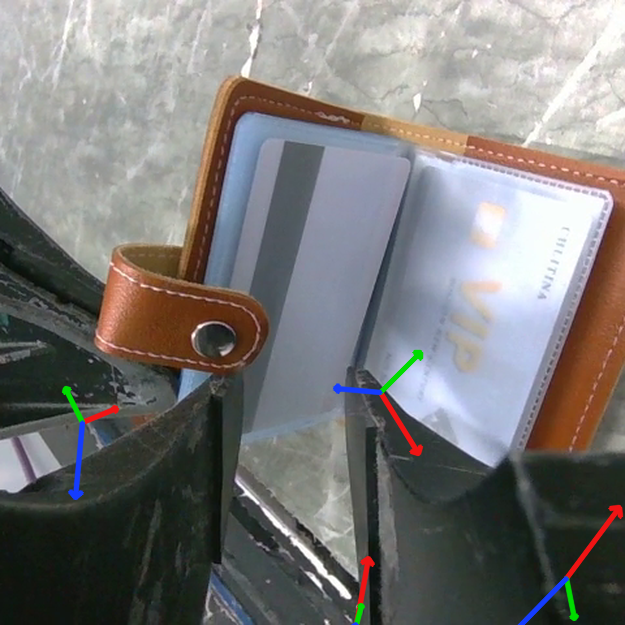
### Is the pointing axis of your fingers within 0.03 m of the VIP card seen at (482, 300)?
nope

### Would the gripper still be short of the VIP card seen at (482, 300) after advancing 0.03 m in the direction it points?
nope

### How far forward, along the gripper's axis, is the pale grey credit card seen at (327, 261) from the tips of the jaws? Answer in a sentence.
The pale grey credit card seen at (327, 261) is 0.028 m ahead.

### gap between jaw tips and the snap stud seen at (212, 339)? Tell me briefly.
0.031 m, roughly.

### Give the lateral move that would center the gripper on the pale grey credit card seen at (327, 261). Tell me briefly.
Close to 0.009 m right.

